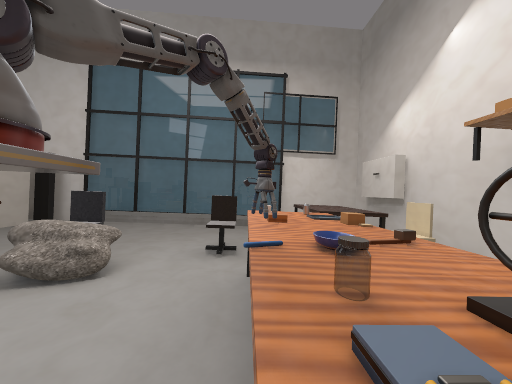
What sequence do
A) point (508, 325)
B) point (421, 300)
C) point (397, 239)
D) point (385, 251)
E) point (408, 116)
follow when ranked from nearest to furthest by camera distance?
point (508, 325), point (421, 300), point (385, 251), point (397, 239), point (408, 116)

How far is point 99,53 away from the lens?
381 mm

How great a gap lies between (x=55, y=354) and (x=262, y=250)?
146.3 cm

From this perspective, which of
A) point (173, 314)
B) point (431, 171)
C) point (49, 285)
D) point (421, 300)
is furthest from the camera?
point (431, 171)

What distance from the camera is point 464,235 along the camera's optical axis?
285.0cm

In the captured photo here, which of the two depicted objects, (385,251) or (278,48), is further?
(278,48)

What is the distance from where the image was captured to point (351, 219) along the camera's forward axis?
1.500 m

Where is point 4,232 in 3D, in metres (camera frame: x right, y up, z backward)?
(-4.971, -0.800, -3.776)

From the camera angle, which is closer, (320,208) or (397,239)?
(397,239)

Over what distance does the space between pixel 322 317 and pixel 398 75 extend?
18.726 ft

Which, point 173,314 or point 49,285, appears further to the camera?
point 49,285

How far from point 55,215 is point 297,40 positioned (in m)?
8.506

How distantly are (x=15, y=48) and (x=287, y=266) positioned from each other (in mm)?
725

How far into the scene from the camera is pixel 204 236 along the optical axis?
13.564 ft

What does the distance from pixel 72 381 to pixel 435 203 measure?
15.528 feet

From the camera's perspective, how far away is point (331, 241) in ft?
2.504

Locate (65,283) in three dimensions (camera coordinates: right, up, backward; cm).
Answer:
(-193.4, -92.9, -194.0)

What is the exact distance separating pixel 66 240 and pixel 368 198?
5.929 m

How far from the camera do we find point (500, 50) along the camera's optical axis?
252.6cm

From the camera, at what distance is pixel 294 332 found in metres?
0.317

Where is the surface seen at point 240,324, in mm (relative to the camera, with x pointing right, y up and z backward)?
(-118, -1006, -1450)

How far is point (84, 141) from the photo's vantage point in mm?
5337

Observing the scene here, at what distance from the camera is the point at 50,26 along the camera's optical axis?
31.7 cm
